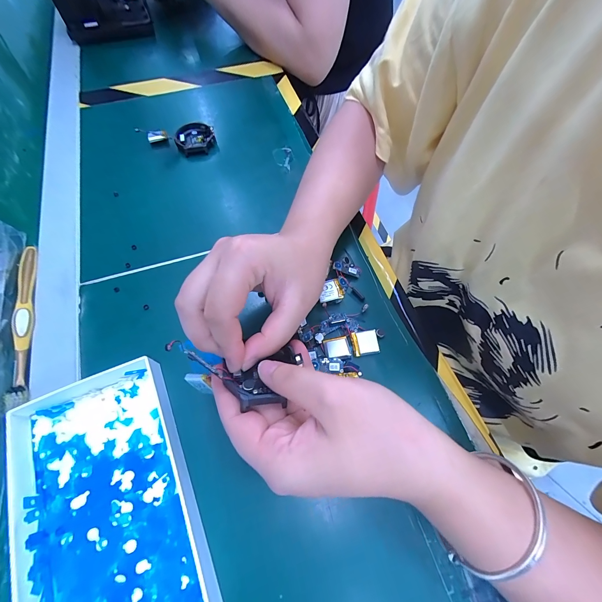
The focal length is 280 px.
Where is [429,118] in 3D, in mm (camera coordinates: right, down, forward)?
(106, -150, 233)

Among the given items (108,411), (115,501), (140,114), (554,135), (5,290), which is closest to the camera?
(554,135)

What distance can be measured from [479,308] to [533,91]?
14.8 cm

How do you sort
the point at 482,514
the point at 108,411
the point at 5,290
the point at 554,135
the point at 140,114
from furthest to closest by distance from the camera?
the point at 140,114, the point at 5,290, the point at 108,411, the point at 554,135, the point at 482,514

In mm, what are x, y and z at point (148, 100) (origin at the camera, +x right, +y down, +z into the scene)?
(-225, -295, 416)

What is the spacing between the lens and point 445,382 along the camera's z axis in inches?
9.65

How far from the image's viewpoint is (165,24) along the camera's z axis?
1.696 ft

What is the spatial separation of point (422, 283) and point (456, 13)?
7.54 inches

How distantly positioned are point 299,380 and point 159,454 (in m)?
0.141

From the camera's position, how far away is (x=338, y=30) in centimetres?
41.6

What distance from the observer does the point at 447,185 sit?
9.04 inches

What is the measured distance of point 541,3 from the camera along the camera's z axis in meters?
0.151

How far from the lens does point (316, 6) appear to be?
38.7cm

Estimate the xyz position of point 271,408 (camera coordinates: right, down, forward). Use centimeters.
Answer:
(-1.8, 6.6, 17.4)

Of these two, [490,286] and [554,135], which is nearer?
[554,135]

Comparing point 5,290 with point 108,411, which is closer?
point 108,411

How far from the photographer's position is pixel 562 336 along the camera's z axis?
0.182 meters

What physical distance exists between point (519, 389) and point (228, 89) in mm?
523

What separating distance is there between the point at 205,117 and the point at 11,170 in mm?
366

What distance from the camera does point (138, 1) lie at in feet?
1.600

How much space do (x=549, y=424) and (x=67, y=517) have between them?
35.3 centimetres

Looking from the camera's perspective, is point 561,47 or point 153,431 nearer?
point 561,47

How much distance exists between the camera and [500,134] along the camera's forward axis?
0.184 metres
